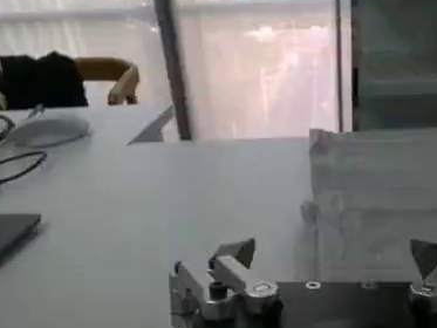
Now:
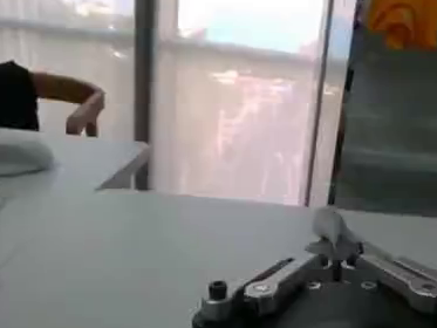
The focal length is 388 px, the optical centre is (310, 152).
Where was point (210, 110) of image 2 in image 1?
[238, 67]
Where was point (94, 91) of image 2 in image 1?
[127, 68]
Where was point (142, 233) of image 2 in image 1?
[160, 174]
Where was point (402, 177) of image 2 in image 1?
[434, 104]
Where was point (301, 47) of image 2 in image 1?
out of view
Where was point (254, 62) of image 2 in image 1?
[272, 12]
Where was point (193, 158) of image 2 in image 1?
[231, 116]
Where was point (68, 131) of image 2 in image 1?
[110, 103]
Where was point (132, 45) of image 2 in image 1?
[155, 15]
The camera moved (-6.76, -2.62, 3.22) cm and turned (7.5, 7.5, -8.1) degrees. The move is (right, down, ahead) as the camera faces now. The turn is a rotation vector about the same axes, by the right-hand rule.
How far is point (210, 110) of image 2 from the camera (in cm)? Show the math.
Match in image 1: (238, 67)
Lens distortion: small
Without the rotation = (238, 67) rotated by (-7.5, -7.5, 8.1) degrees = (196, 104)
Disparity in x = 196 - 210 = -14 px
Pixels from centre = 196 - 310 = -114 px
Depth = (focal length · move right - pixels from centre · move ahead) / disparity = (388 · (-6.76) - (-114) · 3.22) / (-14) = (-2622.88 - (-367.08)) / (-14) = -2255.8 / (-14) = 161.1 cm
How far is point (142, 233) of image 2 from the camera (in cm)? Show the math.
Match in image 1: (160, 174)
Lens distortion: small
Without the rotation = (160, 174) rotated by (-7.5, -7.5, 8.1) degrees = (90, 202)
Disparity in x = 90 - 142 = -52 px
Pixels from centre = 90 - 310 = -220 px
Depth = (focal length · move right - pixels from centre · move ahead) / disparity = (388 · (-6.76) - (-220) · 3.22) / (-52) = (-2622.88 - (-708.4)) / (-52) = -1914.48 / (-52) = 36.8 cm
